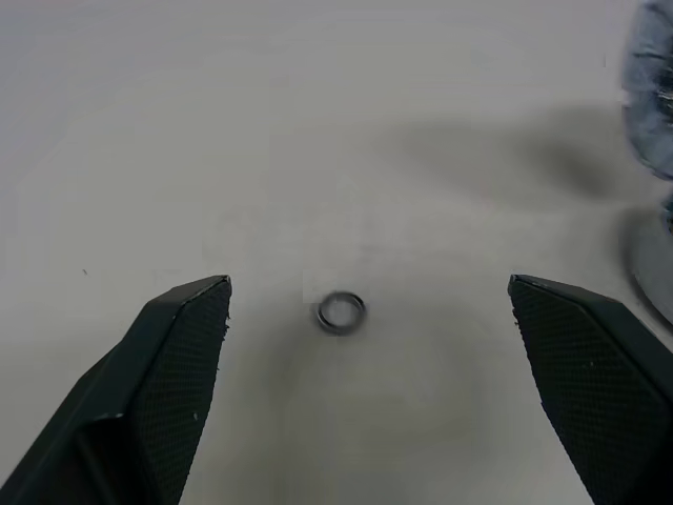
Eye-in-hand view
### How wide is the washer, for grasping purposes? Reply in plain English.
To grasp the washer, the gripper must open about 0.8 inches.

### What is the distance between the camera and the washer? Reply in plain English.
Measured from the camera, the washer is 6.6 inches away.

